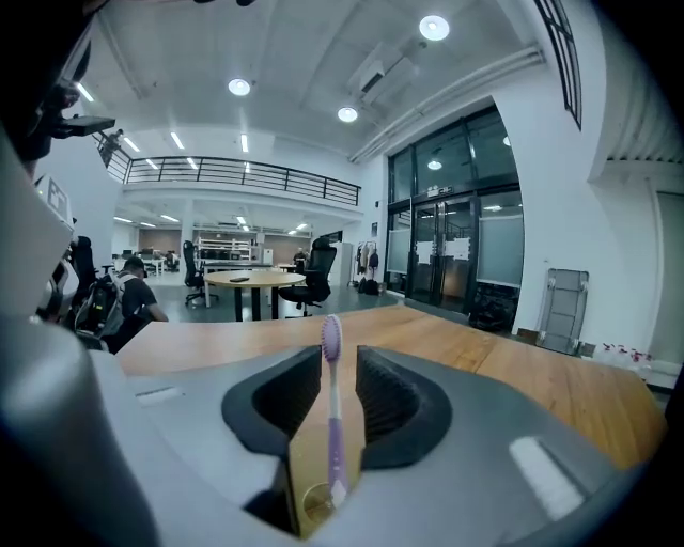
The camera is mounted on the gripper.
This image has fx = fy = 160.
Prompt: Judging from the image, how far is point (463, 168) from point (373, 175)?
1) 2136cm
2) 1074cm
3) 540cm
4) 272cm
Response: 4

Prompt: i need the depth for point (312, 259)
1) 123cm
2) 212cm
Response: 2

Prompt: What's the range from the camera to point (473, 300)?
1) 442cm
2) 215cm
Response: 2

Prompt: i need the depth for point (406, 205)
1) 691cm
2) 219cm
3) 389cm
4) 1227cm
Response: 3

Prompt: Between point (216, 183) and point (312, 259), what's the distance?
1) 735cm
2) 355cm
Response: 2

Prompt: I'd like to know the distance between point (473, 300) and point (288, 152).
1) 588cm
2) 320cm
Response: 1

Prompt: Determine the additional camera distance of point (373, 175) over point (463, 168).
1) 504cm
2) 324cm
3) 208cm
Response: 3

